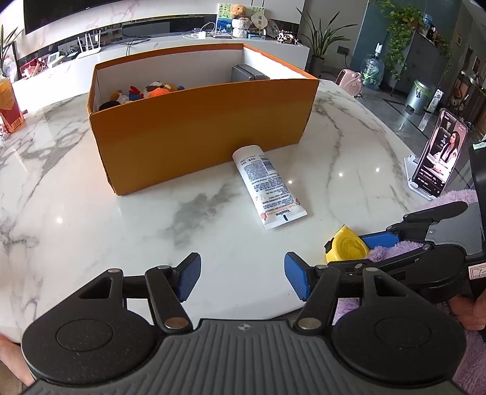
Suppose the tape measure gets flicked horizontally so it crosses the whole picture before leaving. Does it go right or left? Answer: left
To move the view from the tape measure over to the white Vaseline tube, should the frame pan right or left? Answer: left
